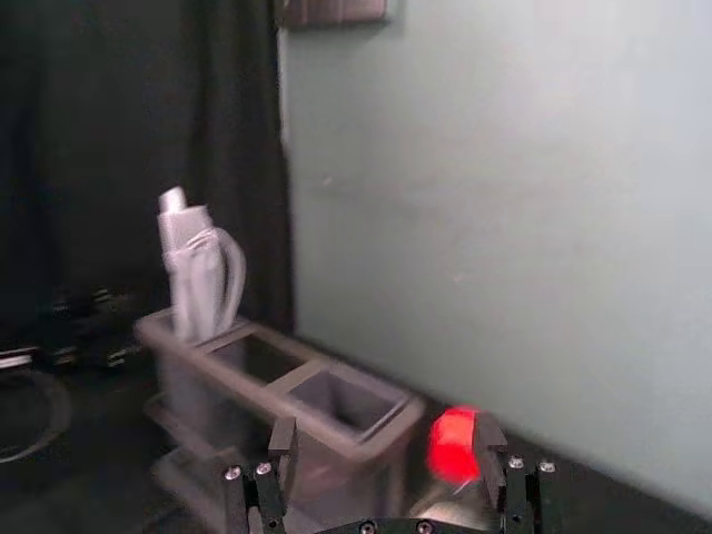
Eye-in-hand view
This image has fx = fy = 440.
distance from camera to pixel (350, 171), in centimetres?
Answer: 88.4 cm from the camera.
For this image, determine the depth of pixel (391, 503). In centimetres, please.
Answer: Roughly 27.3 cm from the viewpoint.
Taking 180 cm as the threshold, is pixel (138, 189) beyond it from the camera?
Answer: no
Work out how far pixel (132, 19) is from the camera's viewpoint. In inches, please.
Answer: It's 29.0 in away.
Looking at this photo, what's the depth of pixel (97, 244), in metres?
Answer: Around 0.822 m.
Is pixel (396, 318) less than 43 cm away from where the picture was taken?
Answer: no
